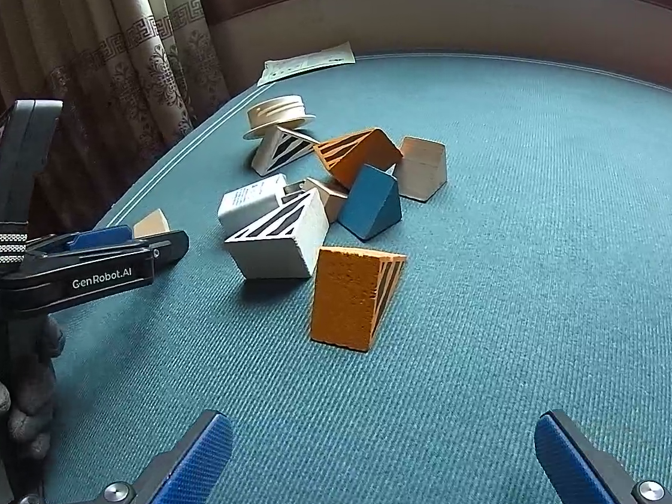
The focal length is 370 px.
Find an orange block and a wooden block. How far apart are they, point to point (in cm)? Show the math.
Orange block: at (348, 153), depth ≈ 20.6 cm
Wooden block: at (354, 282), depth ≈ 15.8 cm
Gap across the image ≈ 8.1 cm
Depth gap = 20.6 - 15.8 = 4.8 cm
Total distance = √(gap across the image² + depth gap²) = √(8.1² + 4.8²) = 9.4 cm
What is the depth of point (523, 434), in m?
0.127
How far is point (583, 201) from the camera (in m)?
0.203
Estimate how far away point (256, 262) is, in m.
0.186
